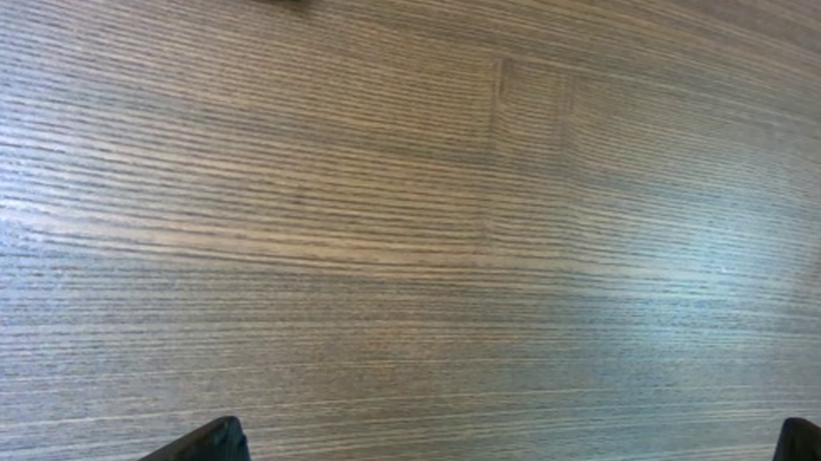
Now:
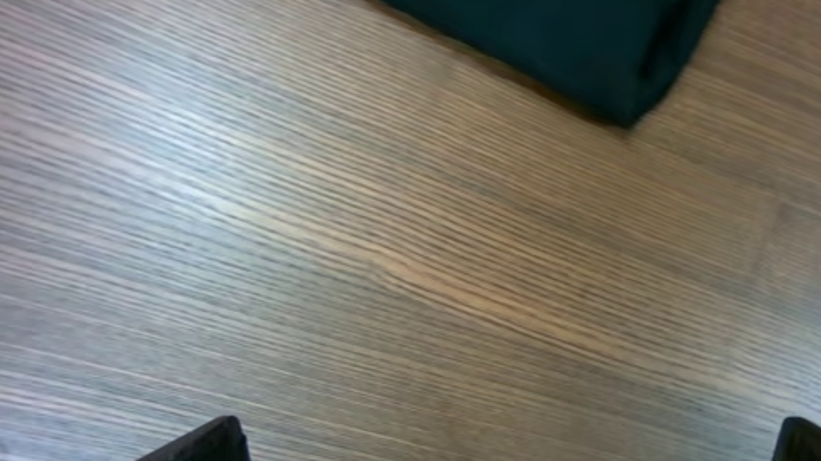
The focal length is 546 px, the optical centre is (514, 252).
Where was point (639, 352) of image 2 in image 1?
[381, 248]
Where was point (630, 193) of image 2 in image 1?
[326, 75]
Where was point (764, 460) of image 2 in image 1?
[542, 322]
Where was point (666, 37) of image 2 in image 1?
out of view
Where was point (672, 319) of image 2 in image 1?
[410, 205]
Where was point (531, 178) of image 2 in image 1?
[195, 78]
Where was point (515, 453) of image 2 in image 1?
[264, 390]
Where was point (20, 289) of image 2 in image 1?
out of view
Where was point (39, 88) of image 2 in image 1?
out of view
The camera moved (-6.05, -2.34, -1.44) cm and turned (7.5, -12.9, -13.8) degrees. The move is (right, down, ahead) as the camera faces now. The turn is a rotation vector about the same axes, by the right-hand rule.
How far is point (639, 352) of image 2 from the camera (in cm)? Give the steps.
Match in image 1: (381, 248)
Lens distortion: small
Without the rotation = (381, 248) rotated by (-7.5, 12.9, 13.8) degrees = (501, 302)
Parallax in x = 501 - 639 = -138 px
Pixels from centre = 501 - 514 = -13 px
Depth = (focal length × move right - pixels from centre × move ahead) / parallax = (546 × (-6.05) - (-13) × (-1.44)) / (-138) = (-3303.3 - 18.72) / (-138) = -3322.02 / (-138) = 24.1 cm
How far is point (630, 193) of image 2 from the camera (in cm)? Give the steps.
Match in image 1: (326, 75)
Lens distortion: small
Without the rotation = (326, 75) rotated by (-7.5, 12.9, 13.8) degrees = (494, 134)
Parallax in x = 494 - 630 = -136 px
Pixels from centre = 494 - 514 = -20 px
Depth = (focal length × move right - pixels from centre × move ahead) / parallax = (546 × (-6.05) - (-20) × (-1.44)) / (-136) = (-3303.3 - 28.8) / (-136) = -3332.1 / (-136) = 24.5 cm
